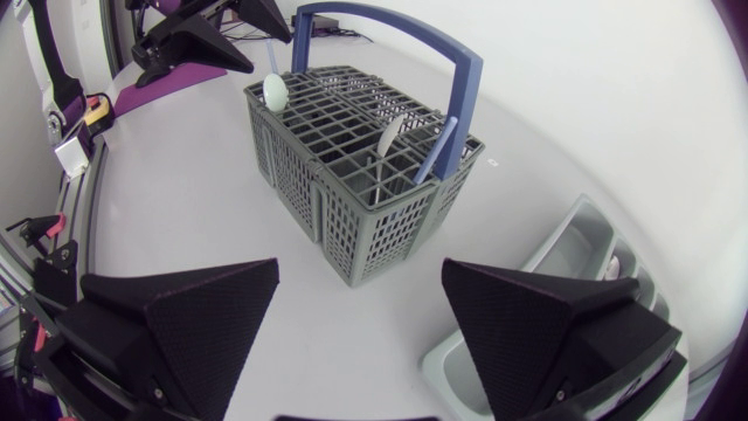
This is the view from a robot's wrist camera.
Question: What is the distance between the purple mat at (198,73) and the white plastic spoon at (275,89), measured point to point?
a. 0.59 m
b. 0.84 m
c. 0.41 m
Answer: a

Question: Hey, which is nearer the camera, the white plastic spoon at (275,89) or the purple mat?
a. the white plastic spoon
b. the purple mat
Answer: a

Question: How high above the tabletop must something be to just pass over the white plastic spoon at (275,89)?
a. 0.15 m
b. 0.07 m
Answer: a

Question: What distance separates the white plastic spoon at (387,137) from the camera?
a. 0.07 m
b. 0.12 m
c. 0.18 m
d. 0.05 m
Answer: c

